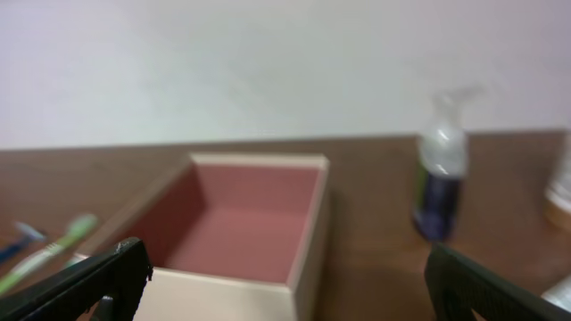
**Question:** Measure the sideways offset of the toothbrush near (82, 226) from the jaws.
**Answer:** It's 29.7 cm left.

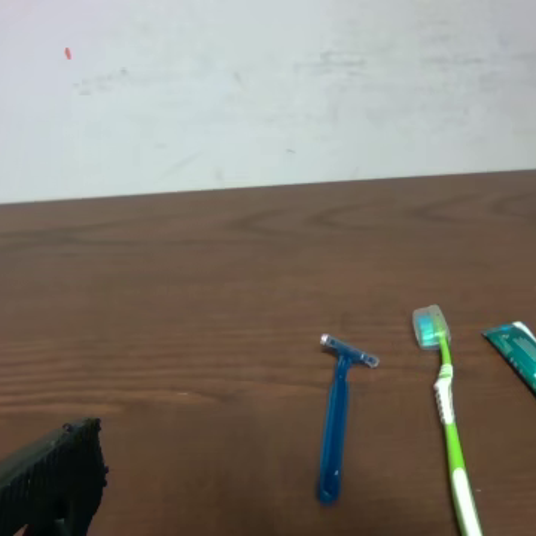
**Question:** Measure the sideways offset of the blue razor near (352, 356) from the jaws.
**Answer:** It's 2.1 cm right.

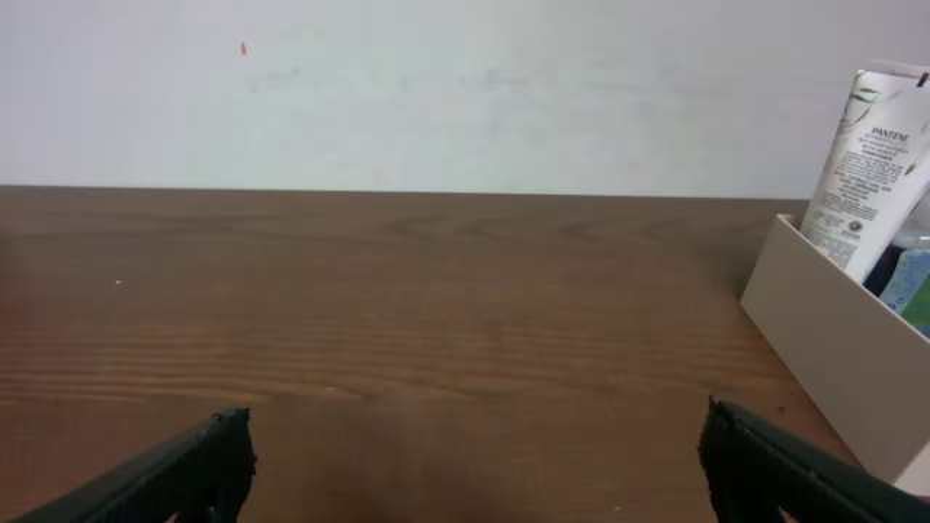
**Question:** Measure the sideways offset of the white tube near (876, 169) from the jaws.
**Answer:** It's 27.4 cm right.

